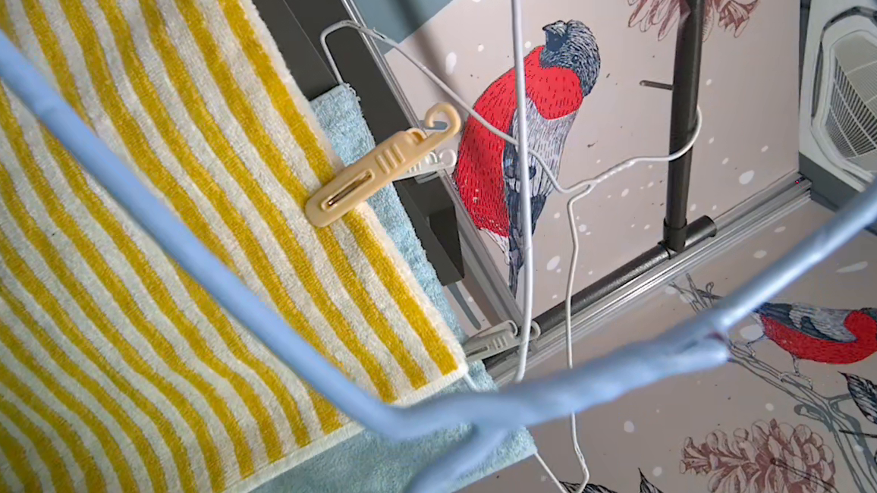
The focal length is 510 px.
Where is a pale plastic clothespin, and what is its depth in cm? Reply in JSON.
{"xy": [406, 147], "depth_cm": 19.7}
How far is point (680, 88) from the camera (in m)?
0.341
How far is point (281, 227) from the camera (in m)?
0.226
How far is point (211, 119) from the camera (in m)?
0.211
